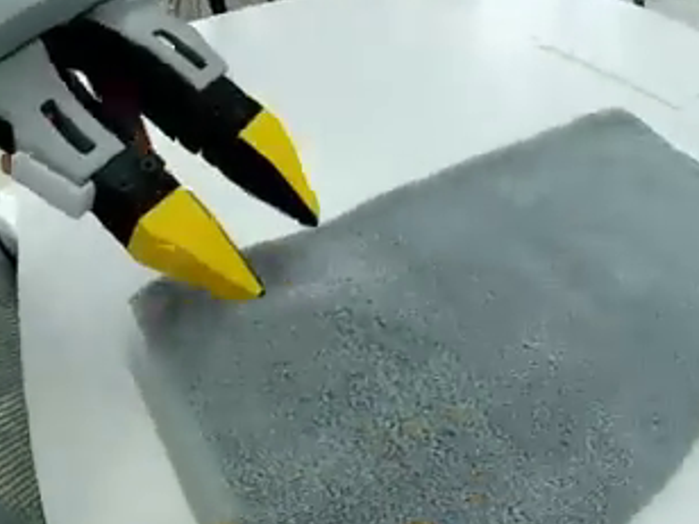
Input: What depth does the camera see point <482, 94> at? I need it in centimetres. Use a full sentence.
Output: Measured from the camera, point <482, 94> is 39.8 centimetres away.
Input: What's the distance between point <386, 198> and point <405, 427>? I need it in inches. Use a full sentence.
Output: Between point <386, 198> and point <405, 427>, the distance is 5.7 inches.
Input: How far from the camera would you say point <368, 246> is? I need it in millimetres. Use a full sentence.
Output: Relative to the camera, point <368, 246> sits at a depth of 245 millimetres.
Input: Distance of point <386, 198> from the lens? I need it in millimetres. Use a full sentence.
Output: The distance from the camera to point <386, 198> is 276 millimetres.
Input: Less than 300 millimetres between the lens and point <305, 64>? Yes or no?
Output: No.
